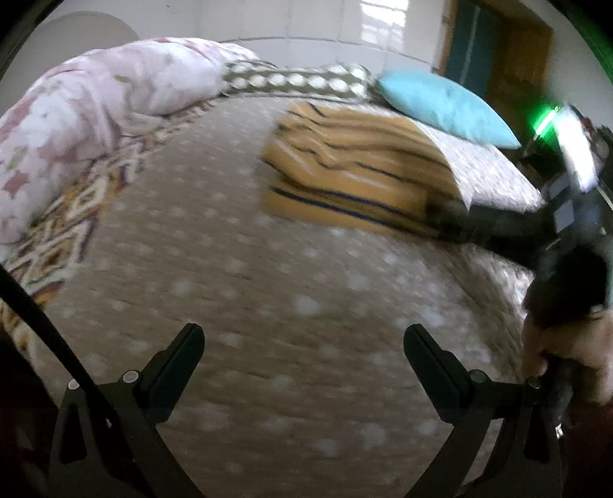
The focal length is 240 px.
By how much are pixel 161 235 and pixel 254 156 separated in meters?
0.167

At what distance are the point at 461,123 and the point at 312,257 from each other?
54.9 centimetres

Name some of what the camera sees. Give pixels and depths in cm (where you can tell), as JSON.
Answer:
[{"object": "turquoise pillow", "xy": [444, 107], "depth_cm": 40.4}, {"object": "beige dotted bedspread", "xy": [268, 306], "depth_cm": 15.5}, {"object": "patterned bolster", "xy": [299, 80], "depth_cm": 45.9}, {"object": "rolled pink floral duvet", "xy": [95, 122]}]

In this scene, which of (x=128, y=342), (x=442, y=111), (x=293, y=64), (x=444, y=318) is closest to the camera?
(x=128, y=342)

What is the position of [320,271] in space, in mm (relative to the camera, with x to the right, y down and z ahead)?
(12, 11, 178)

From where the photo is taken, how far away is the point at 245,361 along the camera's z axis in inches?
5.01

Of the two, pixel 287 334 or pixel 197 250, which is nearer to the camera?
pixel 287 334

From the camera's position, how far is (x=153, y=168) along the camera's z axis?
10.46 inches

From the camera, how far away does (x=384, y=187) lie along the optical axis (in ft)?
0.619

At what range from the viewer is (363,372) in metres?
0.128

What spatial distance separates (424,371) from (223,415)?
0.106 meters

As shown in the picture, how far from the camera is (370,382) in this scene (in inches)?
4.88

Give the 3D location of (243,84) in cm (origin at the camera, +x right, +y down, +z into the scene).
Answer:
(-16.1, -44.8, 47.7)

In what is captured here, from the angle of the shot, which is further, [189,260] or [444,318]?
[189,260]

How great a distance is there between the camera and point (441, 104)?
402 millimetres

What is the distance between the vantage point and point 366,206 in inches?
7.36

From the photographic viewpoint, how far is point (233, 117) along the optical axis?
15.84 inches

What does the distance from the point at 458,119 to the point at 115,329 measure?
69.9 centimetres
